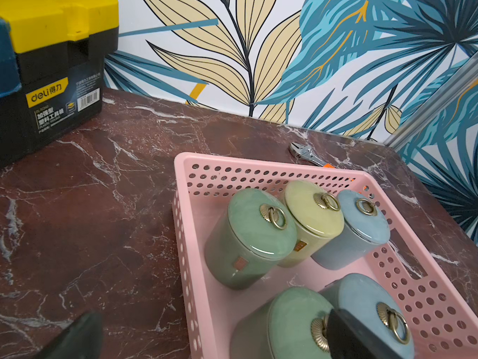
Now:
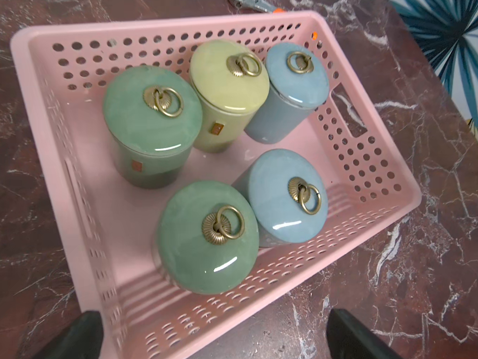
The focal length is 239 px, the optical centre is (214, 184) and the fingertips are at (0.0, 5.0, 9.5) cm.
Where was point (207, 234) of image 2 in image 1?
[316, 338]
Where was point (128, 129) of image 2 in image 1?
[246, 230]
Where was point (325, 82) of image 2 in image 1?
[386, 225]
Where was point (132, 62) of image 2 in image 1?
[233, 183]
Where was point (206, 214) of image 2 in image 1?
[313, 318]
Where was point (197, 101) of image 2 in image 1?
[293, 221]
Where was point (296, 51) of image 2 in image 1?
[362, 198]
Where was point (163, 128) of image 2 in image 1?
[271, 236]
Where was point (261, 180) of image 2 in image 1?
[350, 298]
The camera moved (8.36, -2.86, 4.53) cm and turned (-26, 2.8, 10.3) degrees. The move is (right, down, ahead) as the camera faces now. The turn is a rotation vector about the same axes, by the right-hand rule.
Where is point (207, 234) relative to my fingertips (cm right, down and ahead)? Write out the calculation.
Match in image 1: (316, 338)
Lens distortion: small
Corrected for the turn = (316, 338) rotated by (26, -2.8, -10.3) degrees = (302, 196)
Shift in x = 302 − 207 = 95 px
Pixels from centre = 302 − 214 = 88 px
Depth = (focal length × move right − pixels from centre × move ahead) / shift = (239 × 8.36 − 88 × 4.53) / 95 = (1998.04 − 398.64) / 95 = 1599.4 / 95 = 16.8 cm
Right of the camera ≈ -0.5 cm
Down from the camera ≈ 3.3 cm
Offset = (right, down, depth) − fingertips = (-0.5, 3.3, 16.8) − (0.0, 5.0, 9.5) = (-0.5, -1.7, 7.3) cm
Between the fingers? no
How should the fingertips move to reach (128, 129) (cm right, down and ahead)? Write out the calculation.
Match in image 1: (246, 230)
Lens distortion: small
Corrected for the turn = (246, 230) rotated by (26, -2.8, -10.3) degrees = (232, 114)
Shift in x = 232 − 128 = 104 px
Pixels from centre = 232 − 214 = 18 px
Depth = (focal length × move right − pixels from centre × move ahead) / shift = (239 × 8.36 − 18 × 4.53) / 104 = (1998.04 − 81.54) / 104 = 1916.5 / 104 = 18.4 cm
Right of the camera ≈ -6.6 cm
Down from the camera ≈ -4.0 cm
Offset = (right, down, depth) − fingertips = (-6.6, -4.0, 18.4) − (0.0, 5.0, 9.5) = (-6.6, -9.0, 8.9) cm
Between the fingers? no
